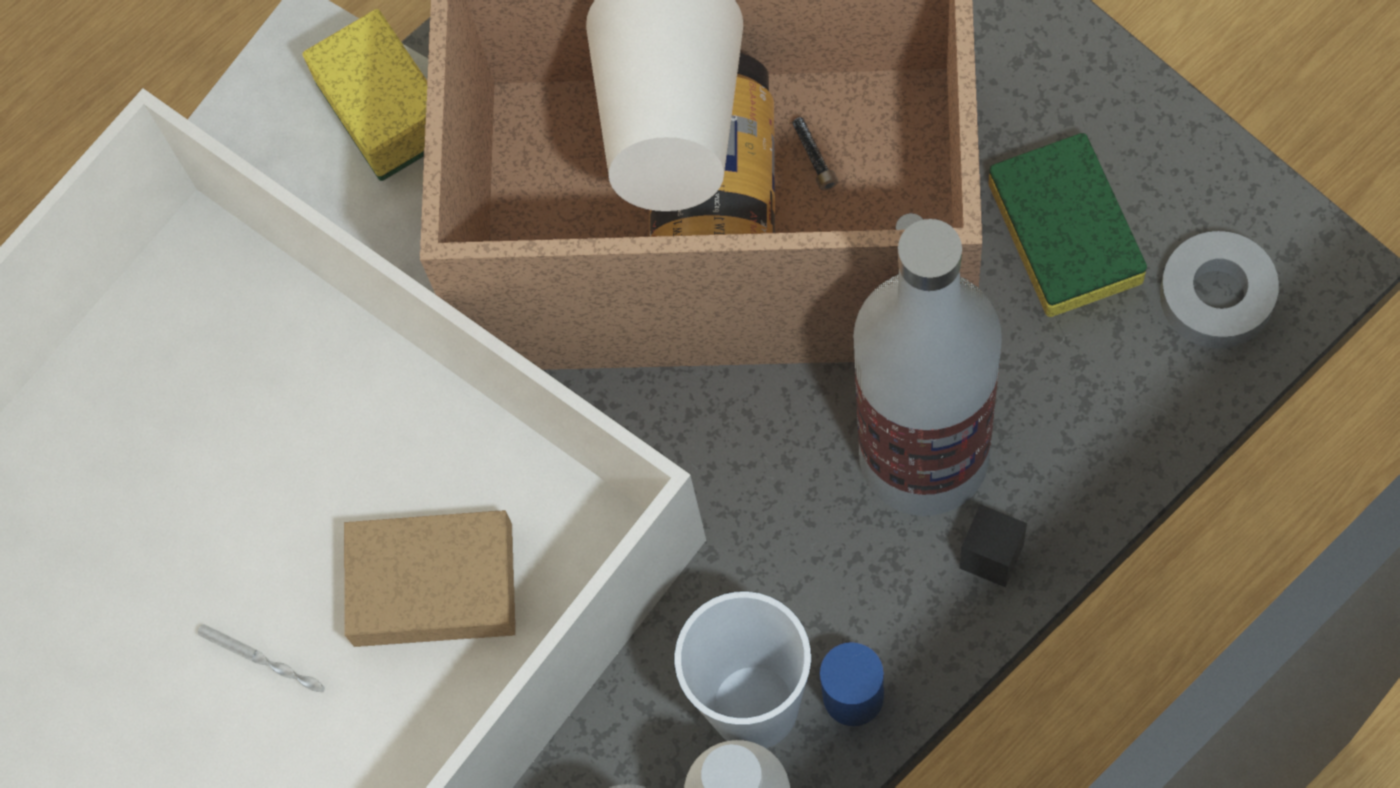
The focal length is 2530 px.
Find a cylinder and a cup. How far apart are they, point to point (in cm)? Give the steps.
Cylinder: at (852, 684), depth ≈ 137.5 cm
Cup: at (665, 95), depth ≈ 137.5 cm
Gap across the image ≈ 33.6 cm
Depth gap = 137.5 - 137.5 = 0.0 cm
Distance = sqrt(gap across the image^2 + depth gap^2) = sqrt(33.6^2 + 0.0^2) = 33.6 cm
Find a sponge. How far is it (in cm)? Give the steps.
Location: (1067, 224)
Opposite edges: (1034, 150), (1100, 298)
Size in the image = sqrt((1100 - 1034)^2 + (298 - 150)^2) = 162 px
Actual size ≈ 9.9 cm
Depth = focal length * actual size / size in the image = 2530 * 9.9 / 162 = 154.6 cm
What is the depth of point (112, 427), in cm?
151.5
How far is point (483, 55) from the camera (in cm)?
153.4
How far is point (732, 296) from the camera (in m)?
1.403
